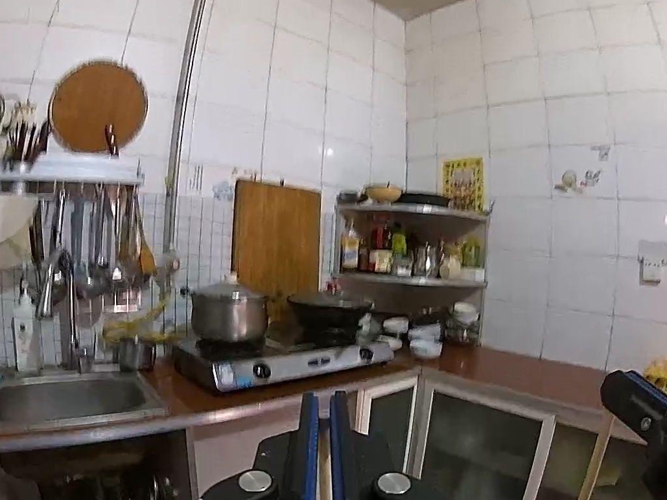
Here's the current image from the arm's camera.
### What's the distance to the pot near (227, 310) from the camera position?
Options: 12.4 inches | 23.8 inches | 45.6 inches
45.6 inches

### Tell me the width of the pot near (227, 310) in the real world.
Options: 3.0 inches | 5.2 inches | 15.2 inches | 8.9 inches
8.9 inches

